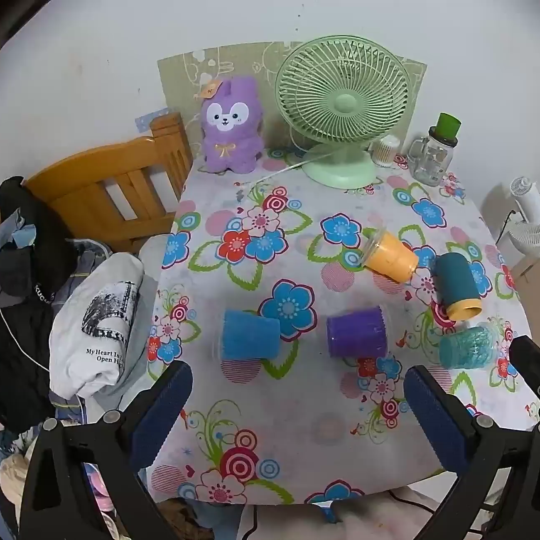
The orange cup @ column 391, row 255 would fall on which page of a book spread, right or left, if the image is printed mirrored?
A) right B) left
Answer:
B)
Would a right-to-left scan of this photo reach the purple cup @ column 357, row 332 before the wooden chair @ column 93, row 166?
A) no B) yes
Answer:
B)
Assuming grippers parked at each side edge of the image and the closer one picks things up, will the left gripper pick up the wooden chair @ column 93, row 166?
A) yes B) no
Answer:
A)
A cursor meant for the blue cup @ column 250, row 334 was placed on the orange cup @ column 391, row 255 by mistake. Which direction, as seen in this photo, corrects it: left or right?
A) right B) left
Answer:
B)
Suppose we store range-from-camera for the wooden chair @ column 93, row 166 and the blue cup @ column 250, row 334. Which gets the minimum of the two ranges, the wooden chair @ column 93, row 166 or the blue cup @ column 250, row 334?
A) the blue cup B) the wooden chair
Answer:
A)
